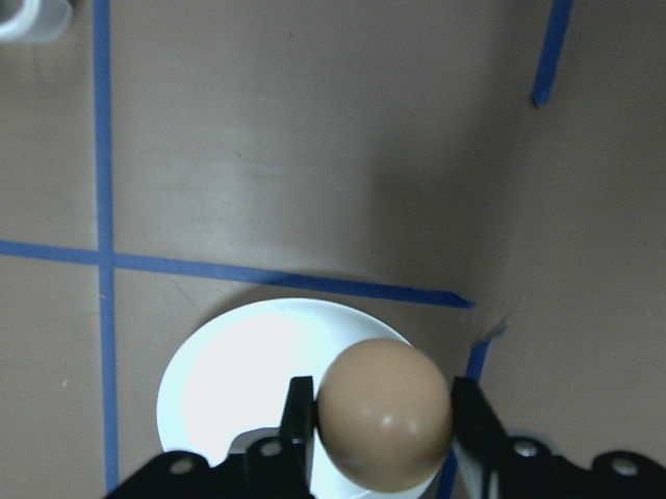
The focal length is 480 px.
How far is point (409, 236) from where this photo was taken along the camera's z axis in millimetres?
281

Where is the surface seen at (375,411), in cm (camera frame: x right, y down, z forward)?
(1.0, 4.3, 12.8)

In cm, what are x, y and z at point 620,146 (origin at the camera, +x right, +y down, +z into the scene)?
(15.3, -5.6, 26.0)

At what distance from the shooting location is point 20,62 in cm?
26.5

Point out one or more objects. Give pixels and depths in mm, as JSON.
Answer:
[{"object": "egg", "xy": [385, 413], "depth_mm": 128}, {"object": "round white plate", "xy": [238, 384], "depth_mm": 309}]

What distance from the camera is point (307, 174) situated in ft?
0.898

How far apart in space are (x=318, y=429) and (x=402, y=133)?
0.175 metres

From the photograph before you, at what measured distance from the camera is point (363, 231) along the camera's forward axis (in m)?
0.282

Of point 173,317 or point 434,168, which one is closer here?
point 434,168

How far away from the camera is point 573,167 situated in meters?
0.265

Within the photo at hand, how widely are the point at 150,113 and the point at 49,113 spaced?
0.193 ft

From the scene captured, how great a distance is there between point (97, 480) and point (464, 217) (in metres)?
0.318

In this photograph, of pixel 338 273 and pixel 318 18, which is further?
pixel 338 273

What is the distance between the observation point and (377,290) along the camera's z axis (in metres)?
0.292

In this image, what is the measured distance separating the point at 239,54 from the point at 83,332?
0.201 metres

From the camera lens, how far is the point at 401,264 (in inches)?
11.27

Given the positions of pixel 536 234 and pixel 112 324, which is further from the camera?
pixel 112 324

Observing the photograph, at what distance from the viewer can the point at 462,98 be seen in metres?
0.258
